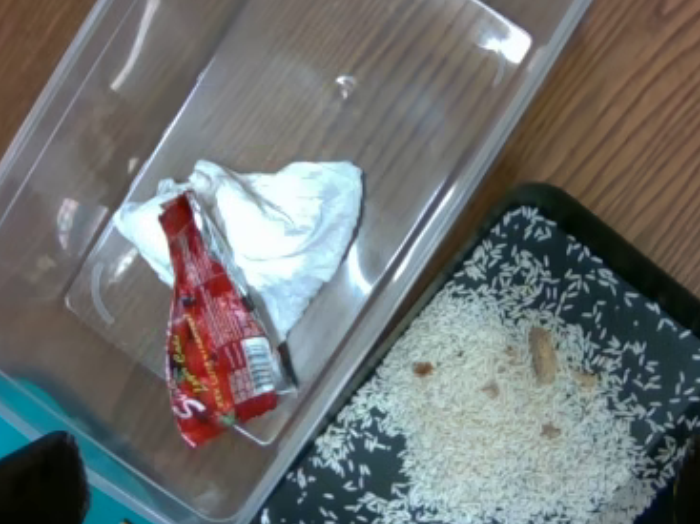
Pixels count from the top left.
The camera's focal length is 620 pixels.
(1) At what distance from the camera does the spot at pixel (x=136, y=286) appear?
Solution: About 15.2 in from the camera.
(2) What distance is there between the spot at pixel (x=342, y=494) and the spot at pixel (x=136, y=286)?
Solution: My estimate is 6.9 in.
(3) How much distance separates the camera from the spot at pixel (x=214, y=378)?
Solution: 13.6 in or so.
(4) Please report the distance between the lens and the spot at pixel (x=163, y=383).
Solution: It's roughly 15.2 in from the lens.
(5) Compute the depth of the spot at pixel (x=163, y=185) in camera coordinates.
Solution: I'd say 14.3 in.
